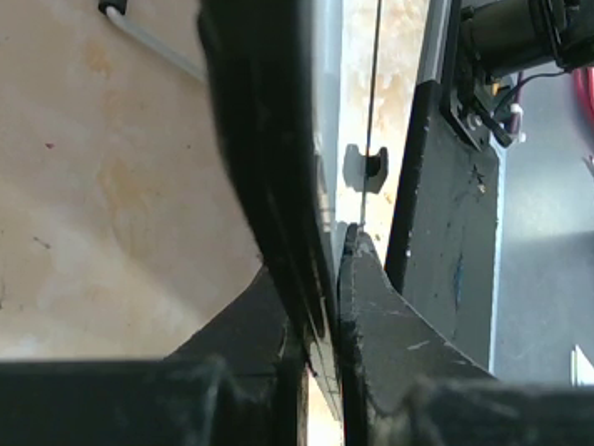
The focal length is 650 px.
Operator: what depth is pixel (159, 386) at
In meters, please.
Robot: 0.035 m.
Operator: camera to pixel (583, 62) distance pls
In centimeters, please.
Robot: 46.9 cm.
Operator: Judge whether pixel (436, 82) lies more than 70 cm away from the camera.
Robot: No.
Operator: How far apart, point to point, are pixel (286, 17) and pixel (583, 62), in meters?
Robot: 0.480 m.
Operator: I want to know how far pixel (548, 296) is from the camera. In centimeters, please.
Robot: 59.3 cm.
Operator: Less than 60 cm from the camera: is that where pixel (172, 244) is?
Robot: Yes.
